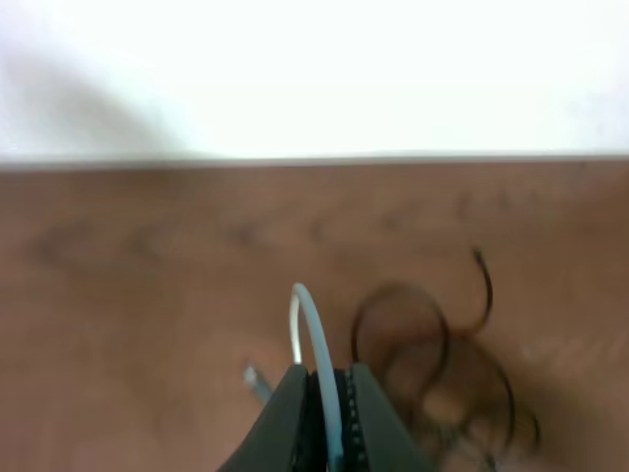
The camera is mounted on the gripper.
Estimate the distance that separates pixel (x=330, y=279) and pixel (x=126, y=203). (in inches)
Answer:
9.6 inches.
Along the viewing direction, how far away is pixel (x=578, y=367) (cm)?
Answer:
58.3 centimeters.
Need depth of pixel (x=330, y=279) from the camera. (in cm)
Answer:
51.3 centimeters.
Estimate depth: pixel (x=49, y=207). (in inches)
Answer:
17.4 inches.
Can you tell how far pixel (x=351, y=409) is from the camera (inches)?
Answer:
3.0 inches.
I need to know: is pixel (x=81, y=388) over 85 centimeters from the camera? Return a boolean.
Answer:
False
